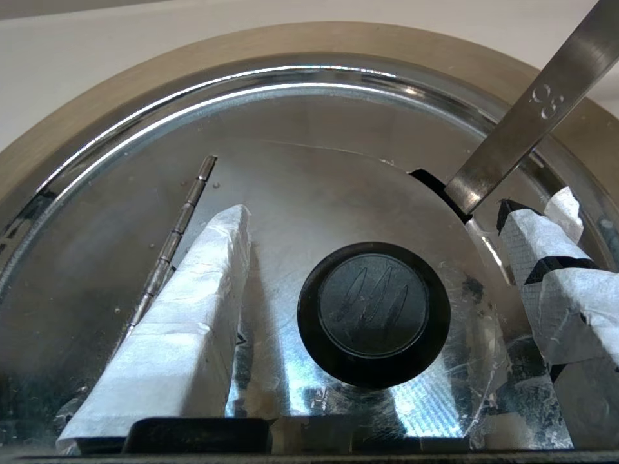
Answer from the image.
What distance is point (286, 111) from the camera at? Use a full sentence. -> Point (286, 111) sits 18.3 centimeters from the camera.
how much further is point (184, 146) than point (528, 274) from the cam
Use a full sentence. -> The additional distance from the camera to point (184, 146), beyond point (528, 274), is 8.0 centimeters.
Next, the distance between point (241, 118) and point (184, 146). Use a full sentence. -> From point (241, 118) to point (184, 146) it is 2.7 centimeters.
